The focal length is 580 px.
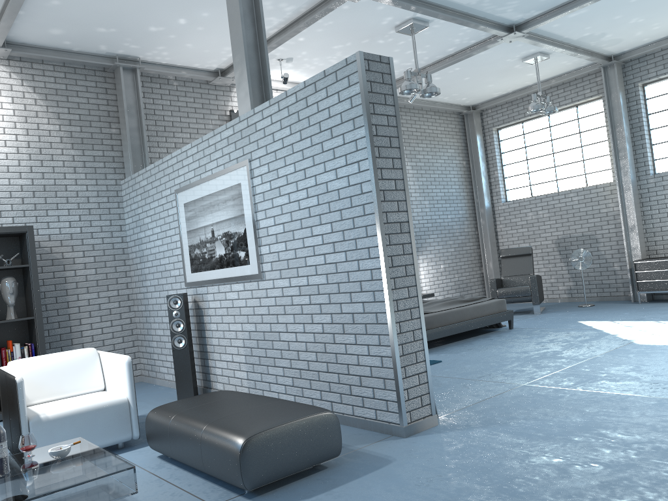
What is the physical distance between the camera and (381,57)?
3.88 metres

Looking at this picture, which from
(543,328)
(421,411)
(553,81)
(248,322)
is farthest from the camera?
(553,81)

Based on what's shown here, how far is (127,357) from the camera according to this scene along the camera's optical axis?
421 cm

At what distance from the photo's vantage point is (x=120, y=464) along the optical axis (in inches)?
111

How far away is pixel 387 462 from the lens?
128 inches

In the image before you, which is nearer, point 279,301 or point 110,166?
point 279,301

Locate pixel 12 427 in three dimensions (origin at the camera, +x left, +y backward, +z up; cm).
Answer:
(222, -399, -122)

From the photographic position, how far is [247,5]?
16.5ft

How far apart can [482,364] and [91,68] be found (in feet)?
18.9

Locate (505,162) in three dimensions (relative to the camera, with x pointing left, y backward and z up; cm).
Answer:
(-343, -1154, 176)

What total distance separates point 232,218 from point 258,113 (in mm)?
964

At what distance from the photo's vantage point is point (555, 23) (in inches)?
303

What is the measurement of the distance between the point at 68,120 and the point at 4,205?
1.26 meters

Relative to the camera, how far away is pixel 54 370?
4.45 meters

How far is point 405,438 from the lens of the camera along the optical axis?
12.0 feet

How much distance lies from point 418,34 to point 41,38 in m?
4.50

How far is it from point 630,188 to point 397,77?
4.12m

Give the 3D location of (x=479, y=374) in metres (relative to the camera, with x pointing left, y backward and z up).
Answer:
(-1.32, -5.28, -1.13)

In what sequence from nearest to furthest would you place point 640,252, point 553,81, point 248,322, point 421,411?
point 421,411 → point 248,322 → point 640,252 → point 553,81

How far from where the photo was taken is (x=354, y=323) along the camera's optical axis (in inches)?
157

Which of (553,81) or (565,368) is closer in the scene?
(565,368)

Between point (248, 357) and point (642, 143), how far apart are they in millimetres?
7624

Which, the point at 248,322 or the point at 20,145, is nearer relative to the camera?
the point at 248,322
